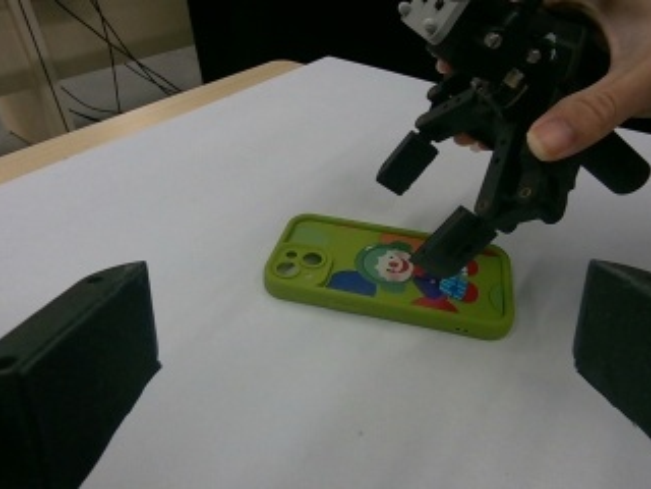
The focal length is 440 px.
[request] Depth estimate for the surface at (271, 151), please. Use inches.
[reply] 16.6 inches.
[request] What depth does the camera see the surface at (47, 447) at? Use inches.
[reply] 2.5 inches.
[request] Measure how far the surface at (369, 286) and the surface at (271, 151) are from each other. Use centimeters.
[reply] 20.6 centimeters.
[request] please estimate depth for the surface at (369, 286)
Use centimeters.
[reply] 27.0 centimeters.
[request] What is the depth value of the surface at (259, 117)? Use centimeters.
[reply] 48.2 centimeters.
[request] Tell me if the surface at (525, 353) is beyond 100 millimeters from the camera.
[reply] Yes.
